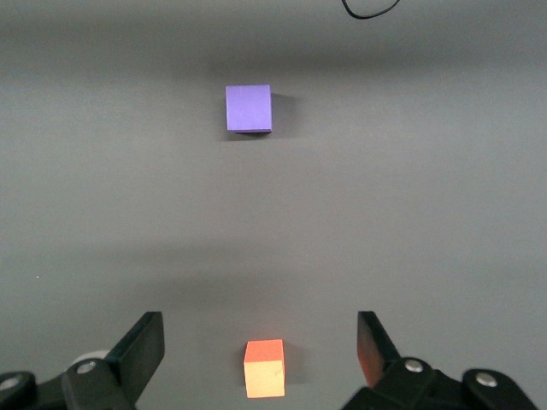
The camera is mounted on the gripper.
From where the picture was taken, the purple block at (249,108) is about 17.9in away.
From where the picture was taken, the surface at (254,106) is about 17.9in away.
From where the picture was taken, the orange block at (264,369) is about 20.2in away.
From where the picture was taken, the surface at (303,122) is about 20.4in away.
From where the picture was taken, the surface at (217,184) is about 21.1in away.
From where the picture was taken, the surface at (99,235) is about 21.7in away.
